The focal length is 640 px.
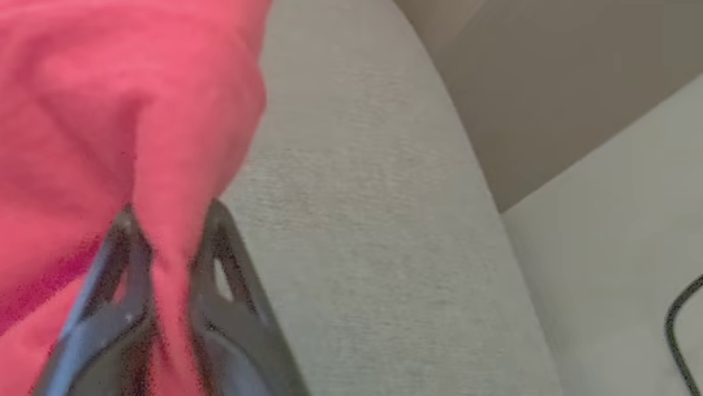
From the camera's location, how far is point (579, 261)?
25.94 inches

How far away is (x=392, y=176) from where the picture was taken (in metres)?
0.32

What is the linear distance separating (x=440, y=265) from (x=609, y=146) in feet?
1.31

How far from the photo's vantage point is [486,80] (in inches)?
19.91

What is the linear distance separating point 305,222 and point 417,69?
15.9 centimetres

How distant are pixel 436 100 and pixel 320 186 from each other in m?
0.12

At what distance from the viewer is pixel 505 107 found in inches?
21.53

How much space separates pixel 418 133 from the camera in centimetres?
35.4

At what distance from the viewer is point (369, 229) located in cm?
29.1

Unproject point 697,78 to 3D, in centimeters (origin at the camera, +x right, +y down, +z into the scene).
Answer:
(26.5, -9.6, 59.3)

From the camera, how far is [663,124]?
2.012 ft

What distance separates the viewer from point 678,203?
0.59 meters

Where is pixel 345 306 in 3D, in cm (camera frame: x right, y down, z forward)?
(-0.3, 4.2, 26.2)

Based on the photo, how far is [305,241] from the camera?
0.876ft

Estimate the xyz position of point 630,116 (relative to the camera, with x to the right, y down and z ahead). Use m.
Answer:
(0.229, -0.070, 0.626)
